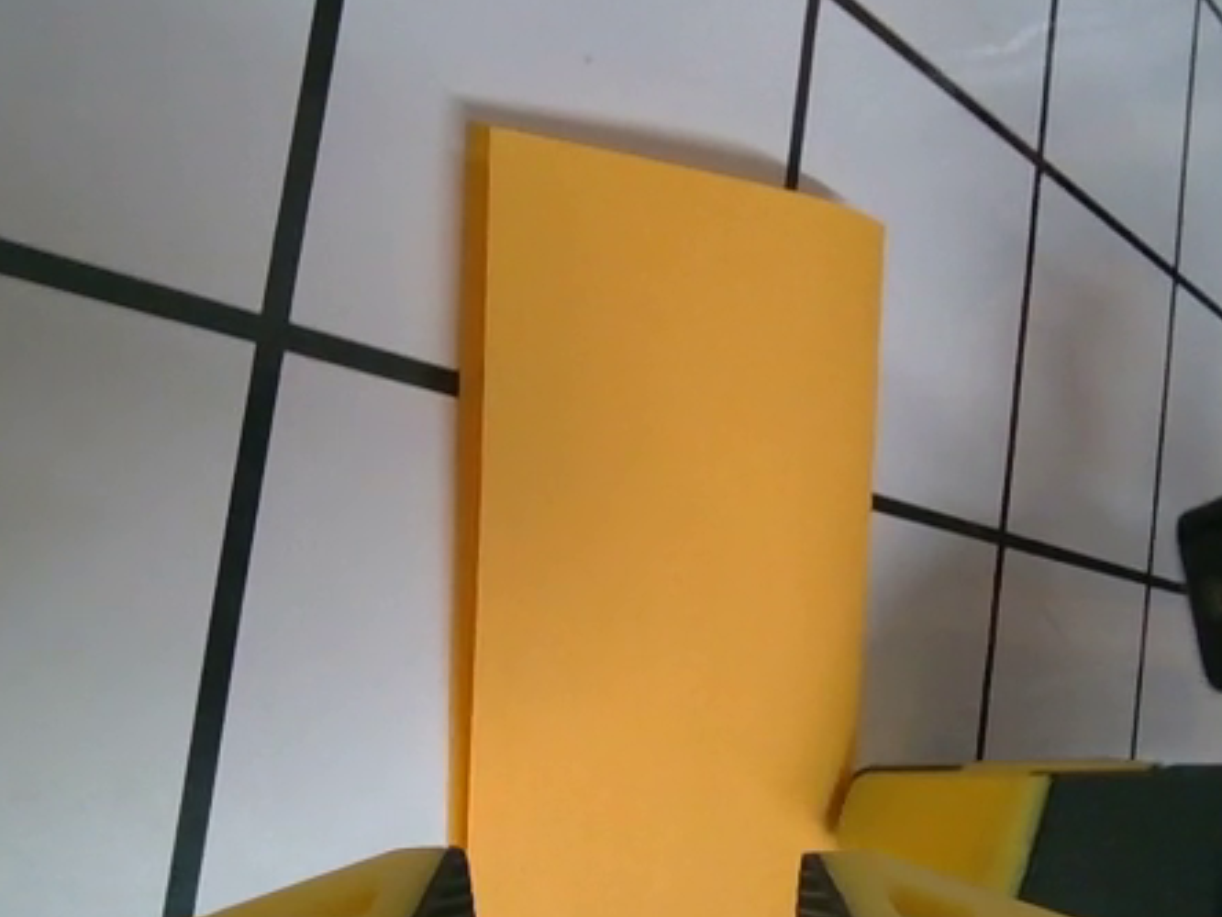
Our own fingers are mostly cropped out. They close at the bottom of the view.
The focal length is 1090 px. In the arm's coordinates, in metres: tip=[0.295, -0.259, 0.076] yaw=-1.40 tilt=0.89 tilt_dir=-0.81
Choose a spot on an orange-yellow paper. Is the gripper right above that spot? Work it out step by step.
Orange-yellow paper: pixel (670, 323)
Where the gripper would land: (262, 760)
Gap right in the image ≈ 0.073 m
Gap up in the image ≈ 0.064 m
Image right, in the arm's axes = (cos(yaw), sin(yaw)) = (cos(-1.40), sin(-1.40)) = (0.170, -0.985)
Image up, in the arm's axes = (-sin(yaw), cos(yaw)) = (0.985, 0.170)
Move = gap right × image right + gap up × image up = 0.073 × (0.170, -0.985) + 0.064 × (0.985, 0.170) = (0.075, -0.061) m
New position = tip + move = (0.295, -0.259) + (0.075, -0.061) = (0.370, -0.320) m
Distance to move = √(0.075² + (-0.061)²) = 0.097 m
Lined up (within 0.02 m)? 0.097 ≥ 0.02, so no
